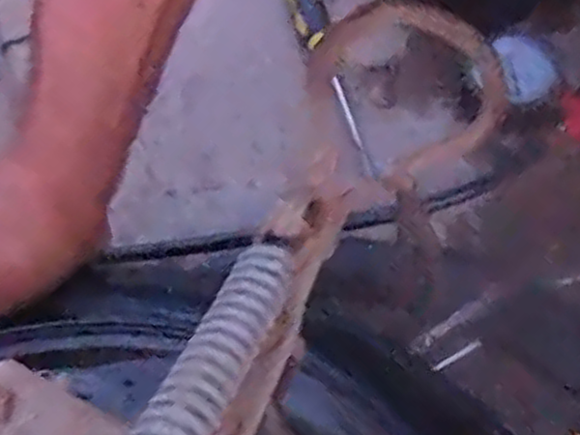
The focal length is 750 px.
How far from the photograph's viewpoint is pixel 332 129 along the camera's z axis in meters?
0.542

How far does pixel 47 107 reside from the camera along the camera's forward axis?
1.027 feet

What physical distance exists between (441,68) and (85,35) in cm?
29.6

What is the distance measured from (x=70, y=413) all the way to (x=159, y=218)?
34.7 centimetres

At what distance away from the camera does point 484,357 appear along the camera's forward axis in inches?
16.68

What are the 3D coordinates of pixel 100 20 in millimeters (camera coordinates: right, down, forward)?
(-77, -81, 319)

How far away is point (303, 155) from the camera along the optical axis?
0.543 m

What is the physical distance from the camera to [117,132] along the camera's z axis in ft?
1.055

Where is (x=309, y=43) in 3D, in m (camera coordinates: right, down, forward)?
(0.017, -0.129, 0.557)

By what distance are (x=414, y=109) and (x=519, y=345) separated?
0.195 m

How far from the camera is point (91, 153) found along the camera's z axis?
1.036 ft

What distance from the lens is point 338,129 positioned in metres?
0.540

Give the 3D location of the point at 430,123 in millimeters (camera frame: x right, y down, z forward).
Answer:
(103, -68, 530)

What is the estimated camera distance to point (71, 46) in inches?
12.39

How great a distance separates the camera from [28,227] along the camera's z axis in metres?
0.293
